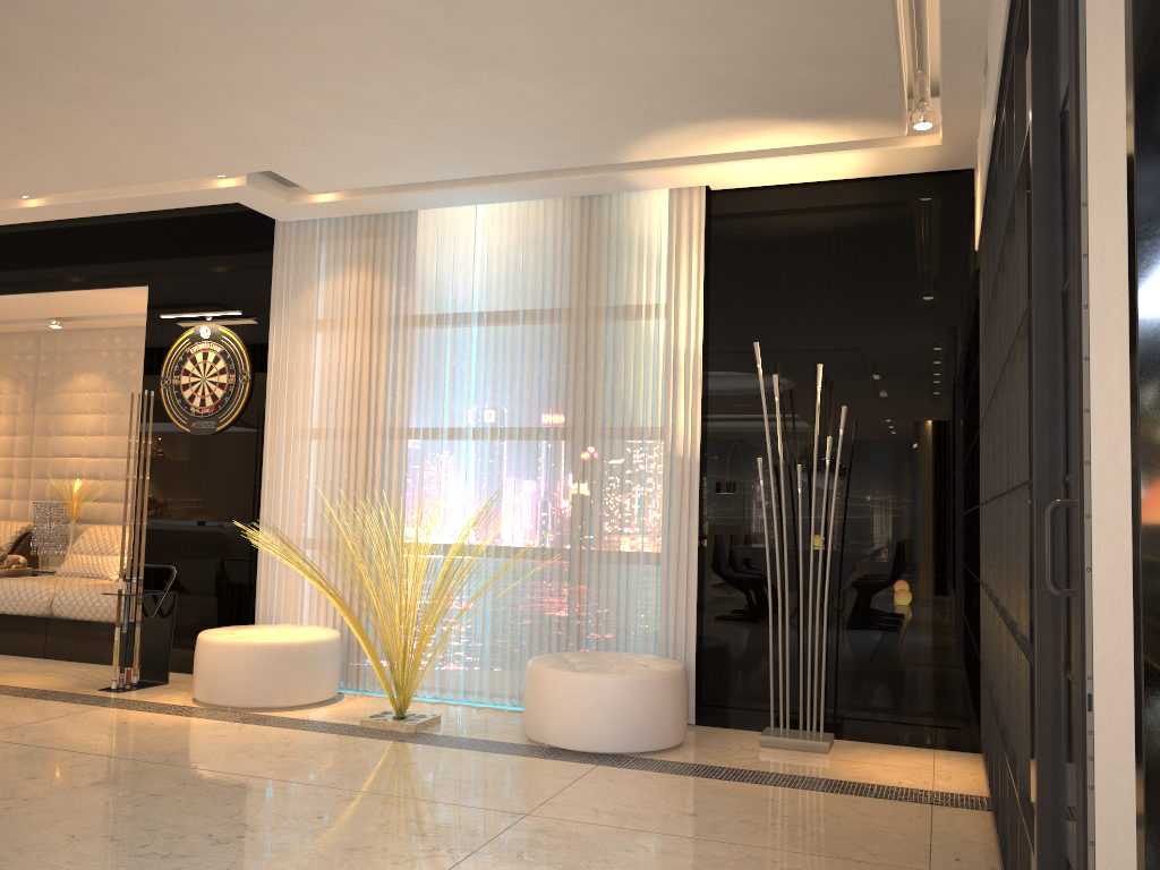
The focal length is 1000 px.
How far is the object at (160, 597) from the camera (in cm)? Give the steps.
Opposite edges: (161, 564), (137, 619)
Real size ~ 33.0 cm
Size in pixels = sqrt((161 - 137)**2 + (619 - 564)**2) = 60 px
Distance = focal length * real size / size in pixels = 1000 * 33.0 / 60 = 550.0 cm
